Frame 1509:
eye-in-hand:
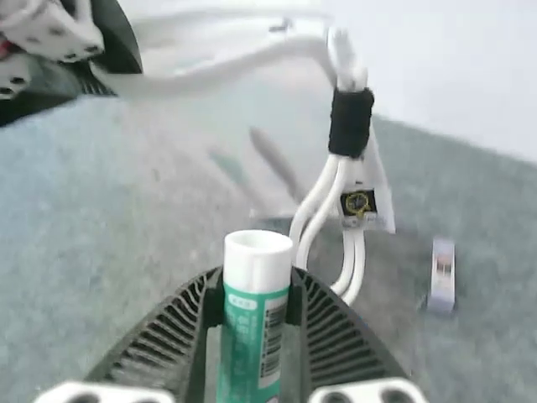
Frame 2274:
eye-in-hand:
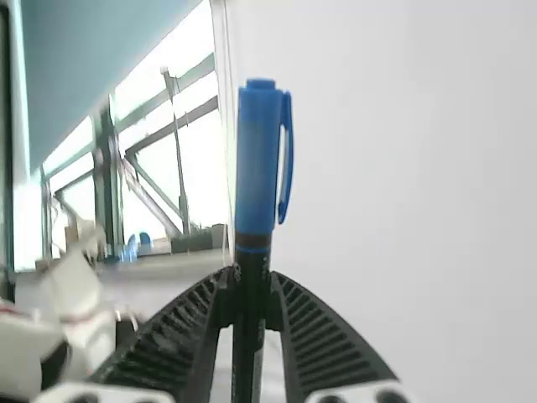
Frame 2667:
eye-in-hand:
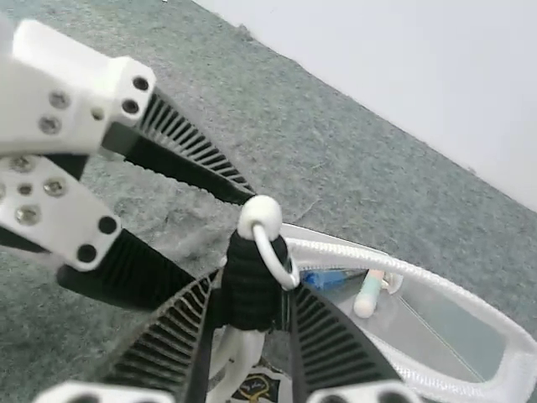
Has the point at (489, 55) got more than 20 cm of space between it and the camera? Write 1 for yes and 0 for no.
1
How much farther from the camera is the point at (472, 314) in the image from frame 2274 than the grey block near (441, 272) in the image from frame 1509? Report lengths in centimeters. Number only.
18.8
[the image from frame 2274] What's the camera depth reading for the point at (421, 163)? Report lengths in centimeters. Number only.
50.7
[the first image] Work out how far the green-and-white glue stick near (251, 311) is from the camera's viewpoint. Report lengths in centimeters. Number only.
11.2
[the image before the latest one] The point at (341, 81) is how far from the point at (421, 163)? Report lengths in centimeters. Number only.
18.8
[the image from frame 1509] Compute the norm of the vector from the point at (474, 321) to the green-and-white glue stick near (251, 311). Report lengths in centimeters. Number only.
19.9
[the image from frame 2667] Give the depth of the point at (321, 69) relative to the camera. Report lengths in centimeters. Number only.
55.8
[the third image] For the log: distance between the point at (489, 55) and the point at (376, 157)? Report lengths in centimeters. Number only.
16.2
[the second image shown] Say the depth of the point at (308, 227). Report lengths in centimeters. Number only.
64.5
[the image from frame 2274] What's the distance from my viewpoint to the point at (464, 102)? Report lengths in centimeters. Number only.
46.8
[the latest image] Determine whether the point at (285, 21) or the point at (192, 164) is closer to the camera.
point at (192, 164)
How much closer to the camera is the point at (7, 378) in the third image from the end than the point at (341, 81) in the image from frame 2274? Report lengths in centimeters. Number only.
35.3
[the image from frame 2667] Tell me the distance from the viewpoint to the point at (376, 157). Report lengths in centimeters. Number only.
44.9
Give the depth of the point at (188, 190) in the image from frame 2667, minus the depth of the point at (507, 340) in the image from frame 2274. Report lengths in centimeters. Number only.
-7.8
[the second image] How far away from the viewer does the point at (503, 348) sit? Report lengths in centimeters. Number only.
43.0
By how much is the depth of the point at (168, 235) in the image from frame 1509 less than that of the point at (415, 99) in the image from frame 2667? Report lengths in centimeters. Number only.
17.2
